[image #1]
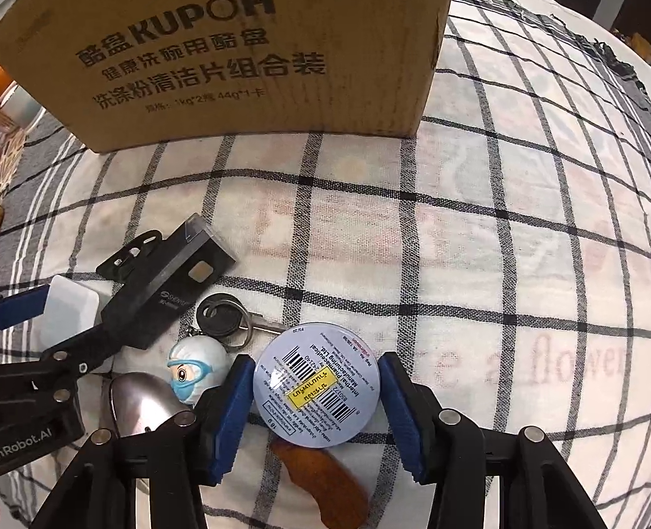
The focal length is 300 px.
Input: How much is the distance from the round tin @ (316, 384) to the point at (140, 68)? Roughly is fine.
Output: about 16 cm
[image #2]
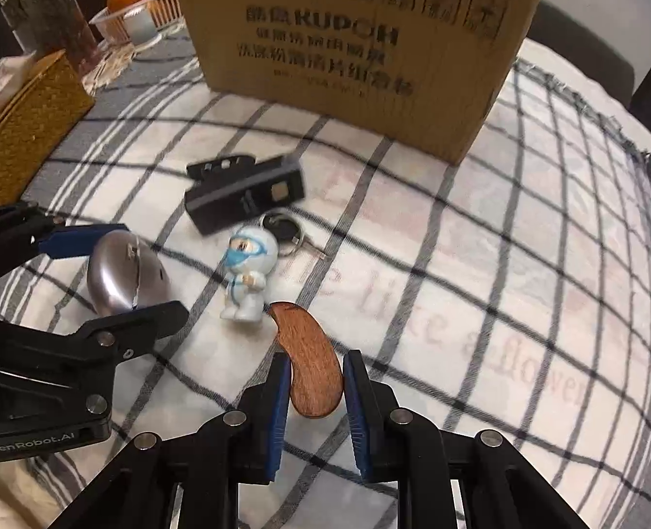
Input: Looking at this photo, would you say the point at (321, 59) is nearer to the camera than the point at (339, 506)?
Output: no
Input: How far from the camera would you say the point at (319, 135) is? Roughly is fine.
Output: about 21 cm
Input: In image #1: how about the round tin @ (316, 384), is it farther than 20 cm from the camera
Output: no
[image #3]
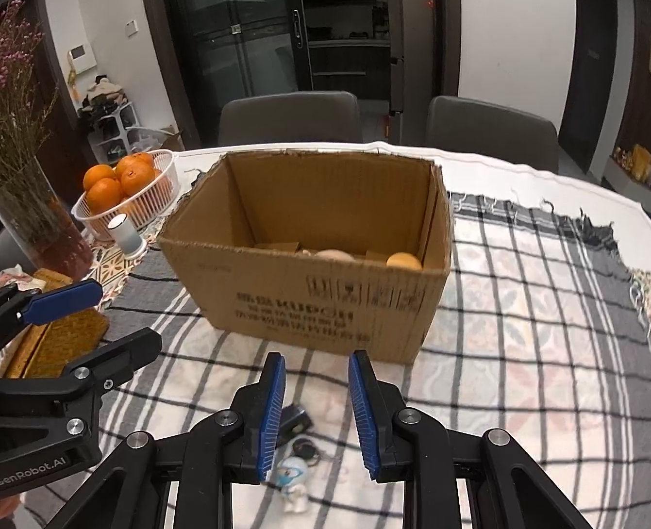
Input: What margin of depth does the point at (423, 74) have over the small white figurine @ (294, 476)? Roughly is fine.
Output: about 110 cm
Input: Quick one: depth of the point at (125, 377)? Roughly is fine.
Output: about 10 cm
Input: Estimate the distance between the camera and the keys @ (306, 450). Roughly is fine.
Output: about 23 cm
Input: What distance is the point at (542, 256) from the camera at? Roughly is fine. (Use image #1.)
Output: about 13 cm
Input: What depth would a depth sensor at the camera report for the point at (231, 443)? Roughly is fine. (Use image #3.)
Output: about 7 cm
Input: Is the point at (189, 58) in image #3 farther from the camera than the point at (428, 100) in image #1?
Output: yes
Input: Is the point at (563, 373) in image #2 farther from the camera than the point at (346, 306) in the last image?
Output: no
